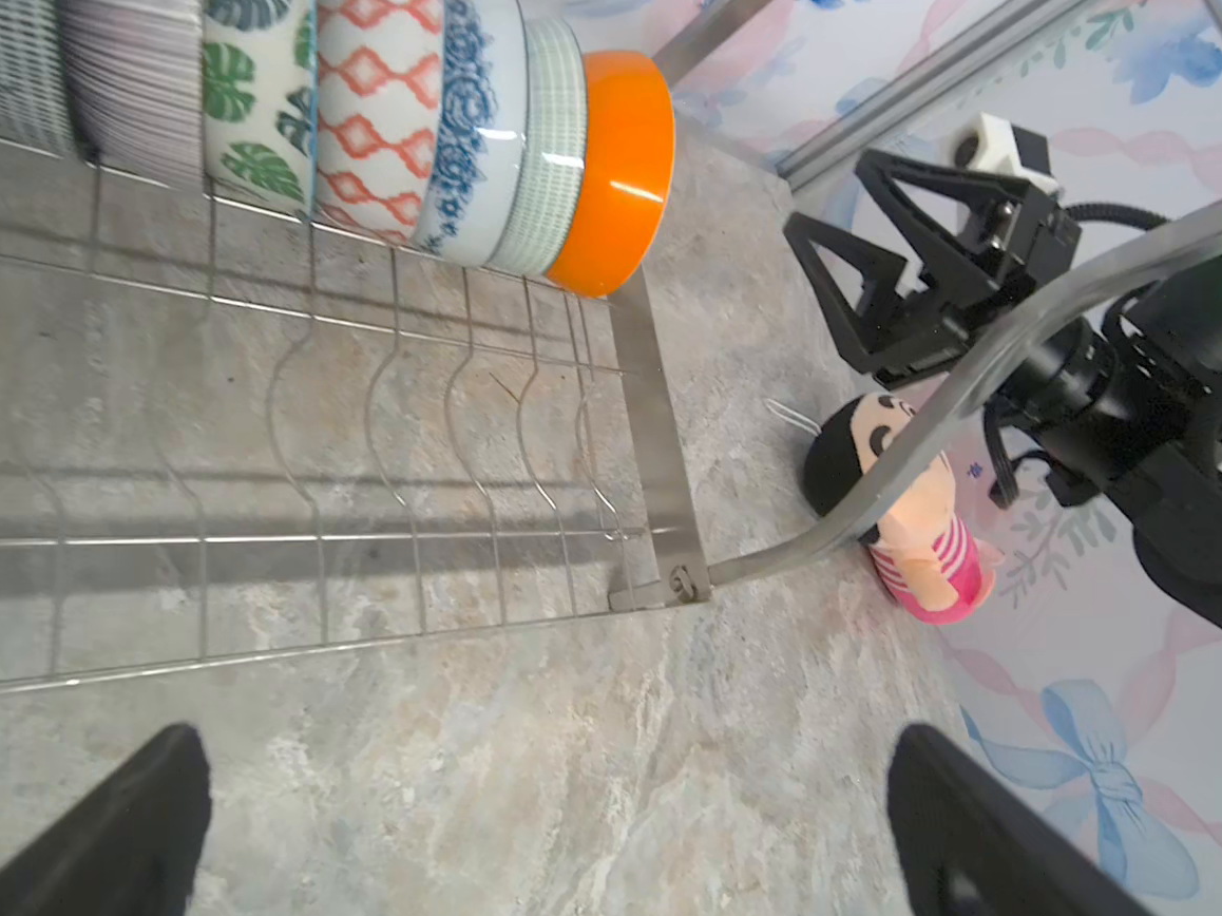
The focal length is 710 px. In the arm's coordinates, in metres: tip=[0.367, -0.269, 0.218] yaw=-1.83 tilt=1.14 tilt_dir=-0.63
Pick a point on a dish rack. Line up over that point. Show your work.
Dish rack: pixel (450, 484)
Going straight down, the gripper lands at: (154, 796)
Error right in the image ≈ 0.100 m
Error up in the image ≈ 0.123 m
Image right, in the arm's axes = (cos(yaw), sin(yaw)) = (cos(-1.83), sin(-1.83)) = (-0.256, -0.967)
Image up, in the arm's axes = (-sin(yaw), cos(yaw)) = (0.967, -0.256)
Move = error right × image right + error up × image up = 0.100 × (-0.256, -0.967) + 0.123 × (0.967, -0.256) = (0.093, -0.128) m
Goal = tip + move = (0.367, -0.269) + (0.093, -0.128) = (0.460, -0.397) m
Distance to move = √(0.093² + (-0.128)²) = 0.158 m
Already lined up (within 0.02 m)? 0.158 ≥ 0.02, so no
